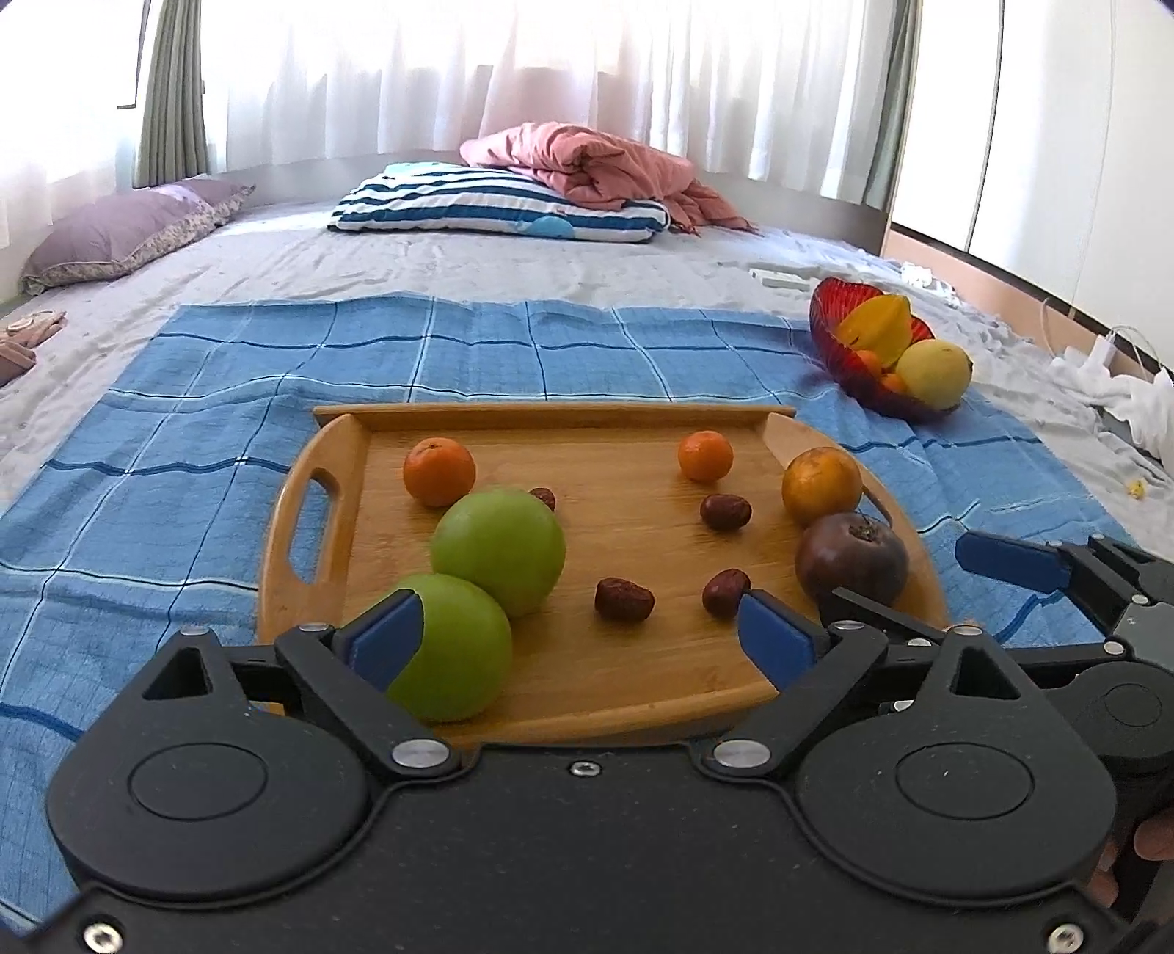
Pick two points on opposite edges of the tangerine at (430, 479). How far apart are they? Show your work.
True size ≈ 4.1 cm
Edges: (413, 497), (464, 446)
Size in the image = √((464 - 413)² + (497 - 446)²) = 72 px
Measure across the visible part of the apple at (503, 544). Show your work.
True size ≈ 5.8 cm
Edges: (447, 511), (558, 578)
Size in the image = √((558 - 447)² + (578 - 511)²) = 130 px
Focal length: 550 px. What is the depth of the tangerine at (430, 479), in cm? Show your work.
Depth = focal length × true size / size in the image = 550 × 4.1 / 72 = 31.3 cm
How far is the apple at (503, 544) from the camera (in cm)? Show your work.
Depth = focal length × true size / size in the image = 550 × 5.8 / 130 = 24.5 cm
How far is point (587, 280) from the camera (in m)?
0.77
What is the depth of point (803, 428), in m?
0.40
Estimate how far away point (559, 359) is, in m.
0.50
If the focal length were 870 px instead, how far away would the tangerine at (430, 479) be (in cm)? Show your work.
Depth = focal length × true size / size in the image = 870 × 4.1 / 72 = 49.5 cm
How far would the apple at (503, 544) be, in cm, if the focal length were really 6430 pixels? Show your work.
Depth = focal length × true size / size in the image = 6430 × 5.8 / 130 = 286.9 cm
